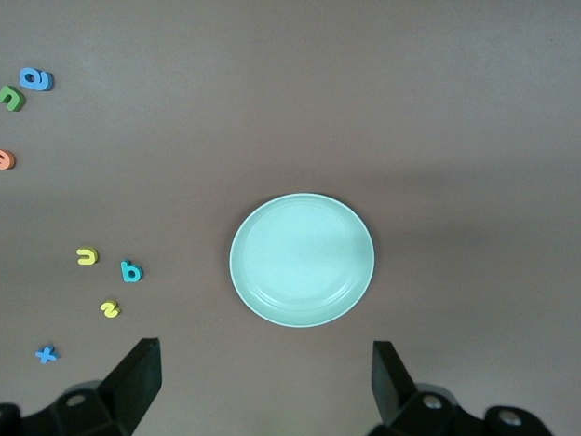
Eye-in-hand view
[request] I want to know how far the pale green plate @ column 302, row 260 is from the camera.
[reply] I'd estimate 20in.
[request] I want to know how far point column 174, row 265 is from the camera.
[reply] I'd estimate 20in.
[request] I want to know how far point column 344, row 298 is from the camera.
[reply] I'd estimate 21in.
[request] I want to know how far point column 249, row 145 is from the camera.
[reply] I'd estimate 19in.
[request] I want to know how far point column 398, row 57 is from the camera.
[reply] I'd estimate 18in.
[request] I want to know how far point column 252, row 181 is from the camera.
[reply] I'd estimate 19in.
